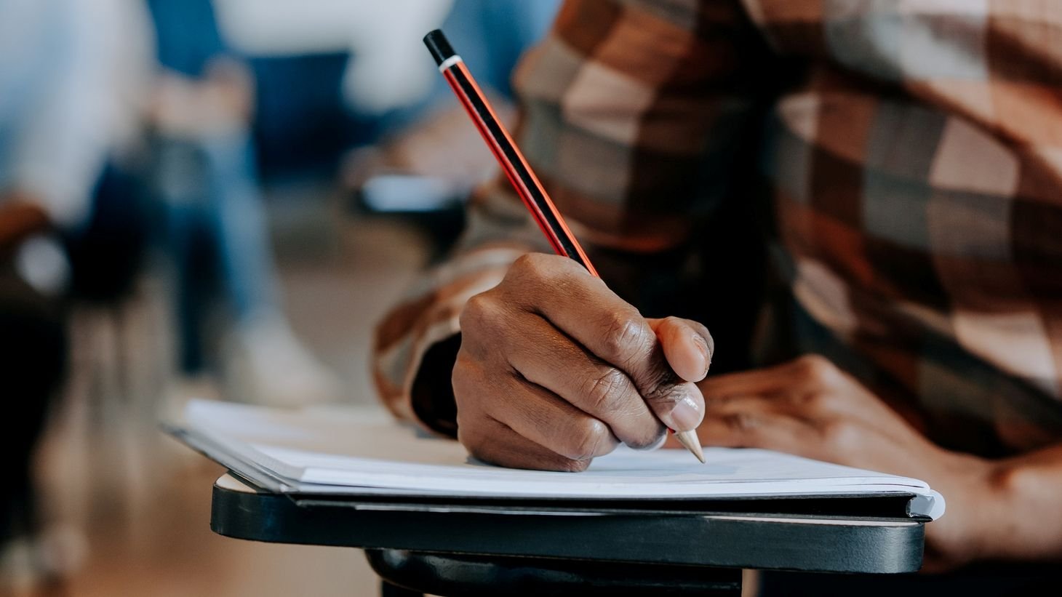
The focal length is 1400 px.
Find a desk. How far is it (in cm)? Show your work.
Position in the image: (572, 543)
Endpoints: (210, 527), (922, 548)
Span in the image = √((922 − 210)² + (548 − 527)²) = 712 px
Actual span ≈ 21.8 cm
Depth = focal length × actual span / span in the image = 1400 × 21.8 / 712 = 42.9 cm
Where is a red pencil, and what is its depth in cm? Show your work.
Position in the image: (516, 169)
Endpoints: (430, 35), (701, 459)
Span in the image = √((701 − 430)² + (459 − 35)²) = 503 px
Actual span ≈ 18.3 cm
Depth = focal length × actual span / span in the image = 1400 × 18.3 / 503 = 50.9 cm
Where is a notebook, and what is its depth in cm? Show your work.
Position in the image: (457, 475)
Endpoints: (170, 427), (940, 496)
Span in the image = √((940 − 170)² + (496 − 427)²) = 773 px
Actual span ≈ 26.0 cm
Depth = focal length × actual span / span in the image = 1400 × 26.0 / 773 = 47.1 cm
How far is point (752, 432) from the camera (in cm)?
55.8
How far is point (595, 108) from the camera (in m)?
0.754
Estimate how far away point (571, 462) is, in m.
0.482
